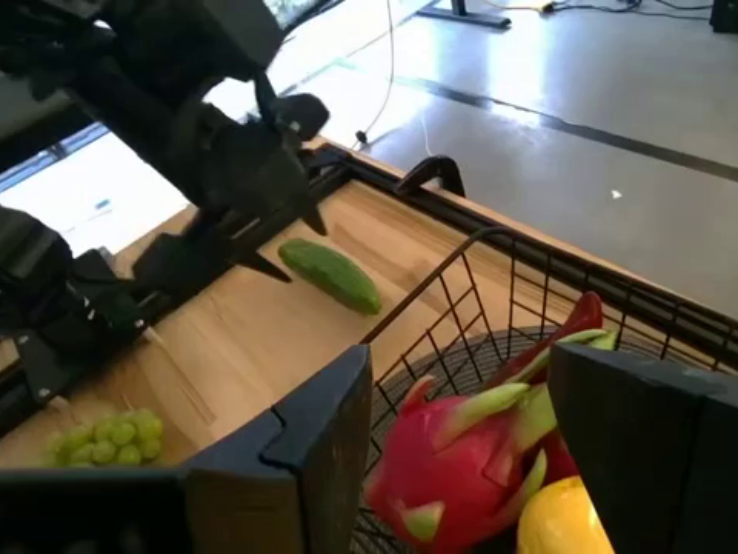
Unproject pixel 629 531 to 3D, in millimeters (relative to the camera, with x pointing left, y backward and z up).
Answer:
(-40, -72, -39)

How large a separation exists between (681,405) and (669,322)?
384 millimetres

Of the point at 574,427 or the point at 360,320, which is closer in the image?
the point at 574,427

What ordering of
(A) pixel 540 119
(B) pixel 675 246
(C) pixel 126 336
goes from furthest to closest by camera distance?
(A) pixel 540 119, (B) pixel 675 246, (C) pixel 126 336

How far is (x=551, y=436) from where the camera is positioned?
0.852 feet

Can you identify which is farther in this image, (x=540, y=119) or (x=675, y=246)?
(x=540, y=119)

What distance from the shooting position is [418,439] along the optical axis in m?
0.288

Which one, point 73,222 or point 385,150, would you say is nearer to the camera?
point 385,150

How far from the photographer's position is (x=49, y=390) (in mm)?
527

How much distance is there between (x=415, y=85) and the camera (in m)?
2.697

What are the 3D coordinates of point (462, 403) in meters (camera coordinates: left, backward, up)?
(-0.053, -0.279, -0.072)

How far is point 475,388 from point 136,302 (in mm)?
402

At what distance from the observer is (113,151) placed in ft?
10.574

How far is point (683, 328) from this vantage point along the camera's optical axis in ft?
1.242

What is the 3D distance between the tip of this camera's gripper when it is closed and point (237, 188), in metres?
0.303

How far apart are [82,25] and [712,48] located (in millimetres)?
2695

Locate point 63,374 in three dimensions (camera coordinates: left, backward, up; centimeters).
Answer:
(31.0, -53.9, -10.0)

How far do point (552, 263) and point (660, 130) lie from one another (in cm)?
179.7

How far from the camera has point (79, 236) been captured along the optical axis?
2.651 meters

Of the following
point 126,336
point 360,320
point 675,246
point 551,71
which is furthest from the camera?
point 551,71

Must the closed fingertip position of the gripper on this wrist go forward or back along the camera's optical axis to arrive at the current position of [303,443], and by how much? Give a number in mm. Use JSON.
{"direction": "back", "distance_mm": 44}

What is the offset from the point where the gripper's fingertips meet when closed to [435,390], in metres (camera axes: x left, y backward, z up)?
(-0.036, -0.308, -0.076)

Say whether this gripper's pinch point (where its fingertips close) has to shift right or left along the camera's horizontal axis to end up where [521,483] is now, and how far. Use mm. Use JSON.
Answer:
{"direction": "right", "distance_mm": 60}

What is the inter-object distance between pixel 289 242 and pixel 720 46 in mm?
2528

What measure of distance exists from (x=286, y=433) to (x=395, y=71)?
306.6cm

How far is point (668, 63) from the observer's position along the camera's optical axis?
215.8 centimetres

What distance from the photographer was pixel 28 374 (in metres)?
0.549
